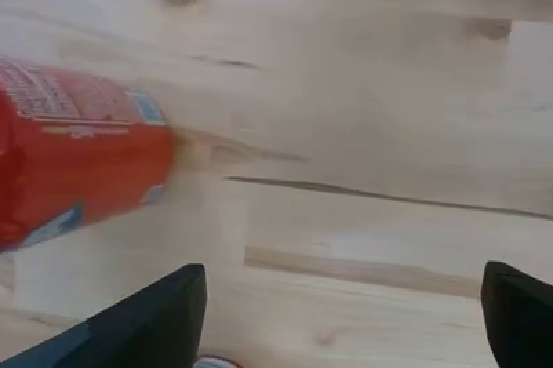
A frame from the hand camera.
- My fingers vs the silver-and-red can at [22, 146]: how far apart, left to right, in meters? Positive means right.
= -0.090
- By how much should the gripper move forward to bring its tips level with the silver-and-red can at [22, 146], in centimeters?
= 2.5
